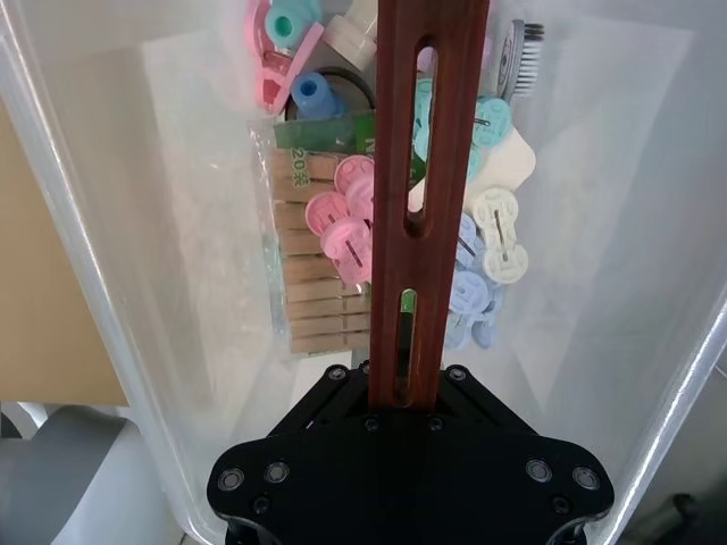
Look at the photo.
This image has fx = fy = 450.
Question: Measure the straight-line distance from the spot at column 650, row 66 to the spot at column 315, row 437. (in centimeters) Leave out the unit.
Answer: 25.1

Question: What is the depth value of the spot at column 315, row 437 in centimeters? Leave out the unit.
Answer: 12.0

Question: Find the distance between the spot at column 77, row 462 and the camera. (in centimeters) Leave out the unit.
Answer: 47.9

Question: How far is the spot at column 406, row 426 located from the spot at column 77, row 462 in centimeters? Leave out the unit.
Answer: 50.6

